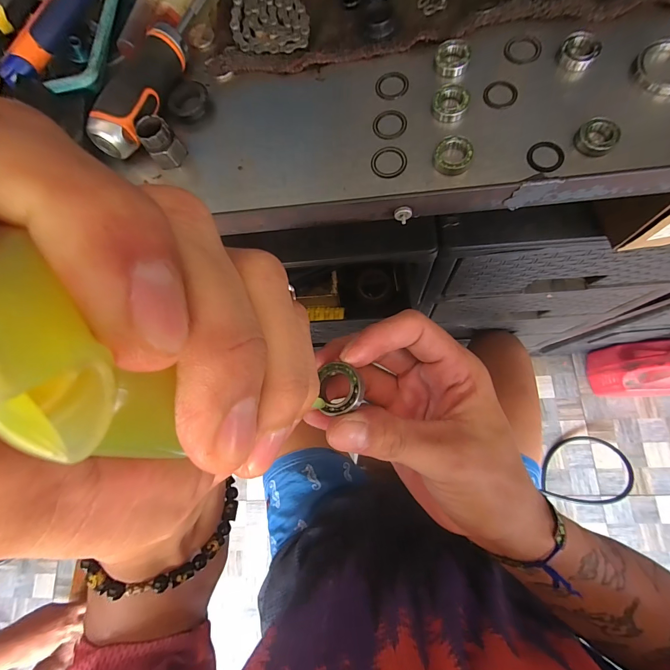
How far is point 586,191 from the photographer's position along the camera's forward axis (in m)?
0.22

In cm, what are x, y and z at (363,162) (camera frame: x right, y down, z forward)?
(2.1, -12.9, 25.7)

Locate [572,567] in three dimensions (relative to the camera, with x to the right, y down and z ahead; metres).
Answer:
(0.144, 0.141, 0.209)

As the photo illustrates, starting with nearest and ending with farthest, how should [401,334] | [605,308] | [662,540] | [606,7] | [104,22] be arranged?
[401,334] → [606,7] → [104,22] → [605,308] → [662,540]

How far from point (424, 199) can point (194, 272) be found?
0.20 metres

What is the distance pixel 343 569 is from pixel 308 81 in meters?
0.43

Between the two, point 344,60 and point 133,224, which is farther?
point 344,60

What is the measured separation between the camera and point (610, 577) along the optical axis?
0.22m

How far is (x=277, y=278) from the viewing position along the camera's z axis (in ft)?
0.29

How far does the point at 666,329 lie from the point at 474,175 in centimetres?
80.9

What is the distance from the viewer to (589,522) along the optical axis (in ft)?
3.10

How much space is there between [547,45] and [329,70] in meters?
0.16

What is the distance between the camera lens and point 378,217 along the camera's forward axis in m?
0.24

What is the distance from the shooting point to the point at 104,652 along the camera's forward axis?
8.72 inches

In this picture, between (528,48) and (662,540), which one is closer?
(528,48)

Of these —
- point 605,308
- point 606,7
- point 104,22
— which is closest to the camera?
point 606,7

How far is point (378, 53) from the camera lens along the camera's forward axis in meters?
0.27

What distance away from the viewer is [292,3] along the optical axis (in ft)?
0.96

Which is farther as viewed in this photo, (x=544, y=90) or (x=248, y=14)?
(x=248, y=14)

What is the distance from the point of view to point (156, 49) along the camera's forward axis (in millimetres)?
281

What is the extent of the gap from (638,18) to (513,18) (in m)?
0.09

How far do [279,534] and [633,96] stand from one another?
623 mm

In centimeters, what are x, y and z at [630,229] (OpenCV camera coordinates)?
(25.9, -9.2, 30.0)
